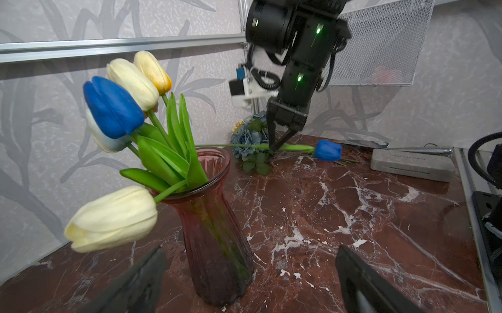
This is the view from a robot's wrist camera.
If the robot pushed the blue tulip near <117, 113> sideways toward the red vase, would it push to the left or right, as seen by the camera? right
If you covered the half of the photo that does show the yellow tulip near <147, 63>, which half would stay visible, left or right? right
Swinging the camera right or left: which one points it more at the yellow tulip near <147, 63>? left
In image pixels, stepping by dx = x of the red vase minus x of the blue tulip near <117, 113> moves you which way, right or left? right
